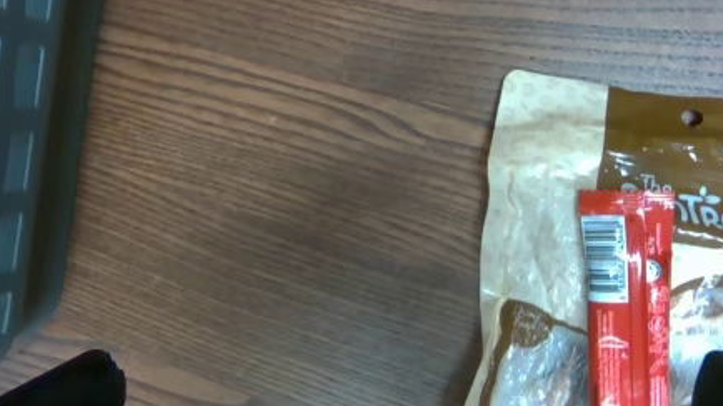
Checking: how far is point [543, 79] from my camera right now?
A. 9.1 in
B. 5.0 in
A
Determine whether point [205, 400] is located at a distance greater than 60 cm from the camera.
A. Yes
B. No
B
